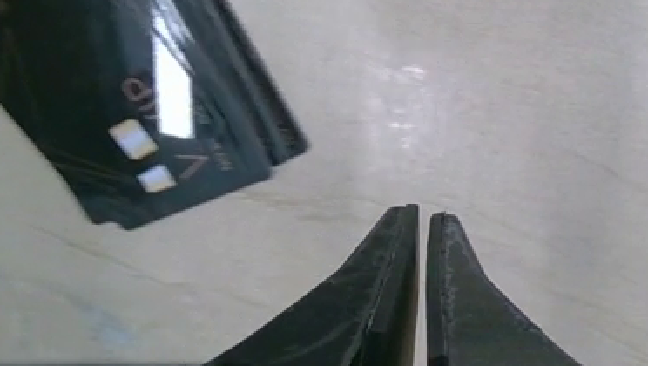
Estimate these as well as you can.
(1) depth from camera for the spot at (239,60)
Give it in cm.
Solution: 21.8 centimeters.
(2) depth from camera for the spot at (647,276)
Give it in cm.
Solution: 23.3 centimeters.
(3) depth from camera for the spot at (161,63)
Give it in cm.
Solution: 21.5 centimeters.
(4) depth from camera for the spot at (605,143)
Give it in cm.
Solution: 21.3 centimeters.
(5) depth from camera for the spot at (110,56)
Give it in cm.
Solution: 21.6 centimeters.
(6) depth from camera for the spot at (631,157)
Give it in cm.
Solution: 21.4 centimeters.
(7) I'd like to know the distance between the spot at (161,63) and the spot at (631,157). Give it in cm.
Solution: 13.8 centimeters.
